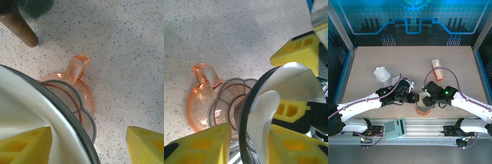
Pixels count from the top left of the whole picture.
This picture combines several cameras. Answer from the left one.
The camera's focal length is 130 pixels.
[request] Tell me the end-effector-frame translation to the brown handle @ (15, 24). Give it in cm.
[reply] 7.4 centimetres to the left, then 6.7 centimetres up, then 7.7 centimetres forward.
